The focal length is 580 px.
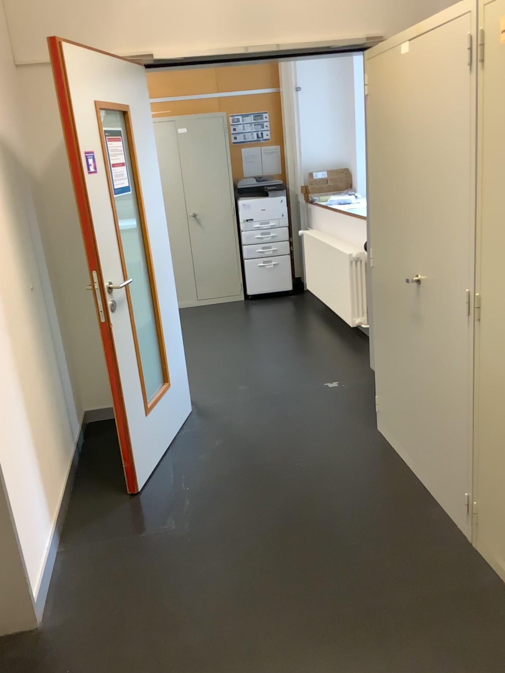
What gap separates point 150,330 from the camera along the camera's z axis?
9.77 ft

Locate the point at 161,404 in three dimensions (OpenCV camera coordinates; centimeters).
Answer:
(-49, 36, 313)

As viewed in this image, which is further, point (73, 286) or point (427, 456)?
point (73, 286)

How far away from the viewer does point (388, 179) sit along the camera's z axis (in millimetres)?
2573

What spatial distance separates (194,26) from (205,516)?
2502 millimetres

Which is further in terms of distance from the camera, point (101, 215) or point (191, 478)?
point (191, 478)

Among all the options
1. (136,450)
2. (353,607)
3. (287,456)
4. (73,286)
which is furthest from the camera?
(73,286)

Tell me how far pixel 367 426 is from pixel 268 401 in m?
0.70

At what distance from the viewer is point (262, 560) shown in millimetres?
2267

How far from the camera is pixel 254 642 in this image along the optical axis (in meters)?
1.90

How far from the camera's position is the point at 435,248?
2.20 metres

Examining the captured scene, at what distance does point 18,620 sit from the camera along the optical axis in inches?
79.5

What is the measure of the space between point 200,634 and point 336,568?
556 mm

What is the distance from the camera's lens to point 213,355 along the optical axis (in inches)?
181

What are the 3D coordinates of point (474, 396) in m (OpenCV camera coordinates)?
(0.78, 0.21, 2.06)

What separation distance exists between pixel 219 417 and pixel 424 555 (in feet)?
5.25

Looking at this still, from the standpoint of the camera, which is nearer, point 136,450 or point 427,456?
point 427,456

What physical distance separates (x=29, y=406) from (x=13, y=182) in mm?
969

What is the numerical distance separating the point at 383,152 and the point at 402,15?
44.8 inches

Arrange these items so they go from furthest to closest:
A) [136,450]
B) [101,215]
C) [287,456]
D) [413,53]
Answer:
[287,456] → [136,450] → [101,215] → [413,53]

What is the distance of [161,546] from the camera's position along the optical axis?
2403 millimetres

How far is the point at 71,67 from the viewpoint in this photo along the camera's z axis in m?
2.27

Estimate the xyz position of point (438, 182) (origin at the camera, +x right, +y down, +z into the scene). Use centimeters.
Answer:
(67, -56, 209)
